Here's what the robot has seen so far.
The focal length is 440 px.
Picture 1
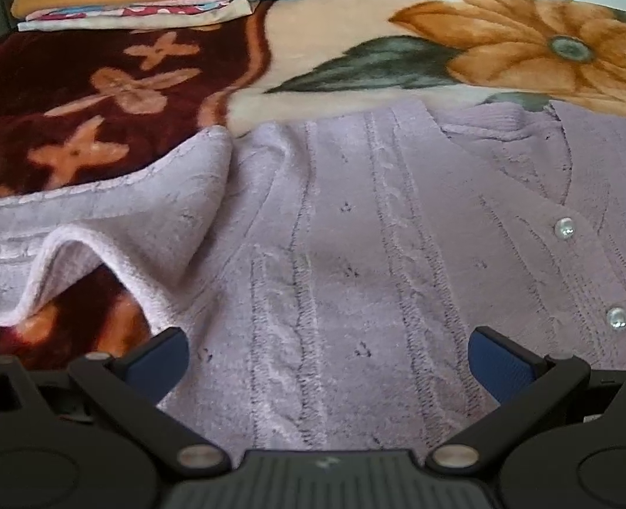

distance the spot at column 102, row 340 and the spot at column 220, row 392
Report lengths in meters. 0.074 m.
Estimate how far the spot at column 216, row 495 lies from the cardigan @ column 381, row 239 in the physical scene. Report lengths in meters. 0.209 m.
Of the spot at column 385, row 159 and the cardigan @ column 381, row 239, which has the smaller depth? The cardigan @ column 381, row 239.
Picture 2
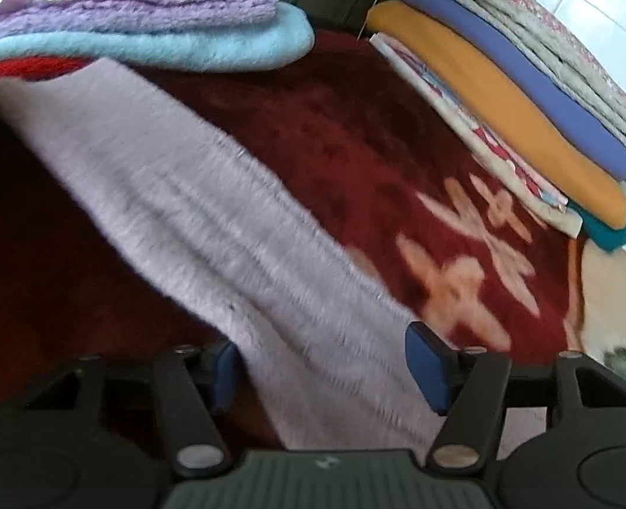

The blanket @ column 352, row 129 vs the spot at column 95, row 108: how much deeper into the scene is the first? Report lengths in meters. 0.179 m.
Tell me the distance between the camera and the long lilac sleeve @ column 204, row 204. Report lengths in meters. 0.165 m.
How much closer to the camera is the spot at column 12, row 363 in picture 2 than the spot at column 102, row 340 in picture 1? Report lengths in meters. 0.110 m.
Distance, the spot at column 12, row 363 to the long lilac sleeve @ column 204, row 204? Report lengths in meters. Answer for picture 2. 0.093 m.
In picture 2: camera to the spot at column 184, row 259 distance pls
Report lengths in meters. 0.141 m.
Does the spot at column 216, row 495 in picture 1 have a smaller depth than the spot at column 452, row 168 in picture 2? Yes.
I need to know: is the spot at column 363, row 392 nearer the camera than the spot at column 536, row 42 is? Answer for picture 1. Yes.
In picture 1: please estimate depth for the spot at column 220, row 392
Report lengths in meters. 0.189 m.
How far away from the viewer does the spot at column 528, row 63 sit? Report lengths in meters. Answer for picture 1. 0.479 m.
